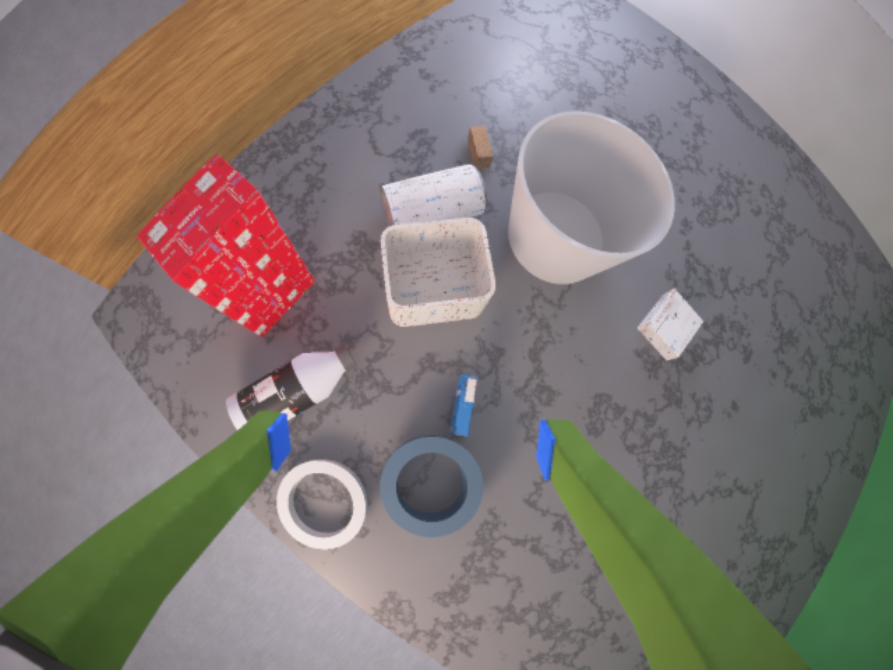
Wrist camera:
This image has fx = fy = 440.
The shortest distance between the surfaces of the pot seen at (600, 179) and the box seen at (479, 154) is 2.4 inches.
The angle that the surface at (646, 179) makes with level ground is 82 degrees.
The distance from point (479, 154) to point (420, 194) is 4.8 inches.
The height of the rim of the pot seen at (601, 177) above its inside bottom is 5.8 inches.
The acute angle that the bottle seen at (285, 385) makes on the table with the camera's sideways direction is 31 degrees.
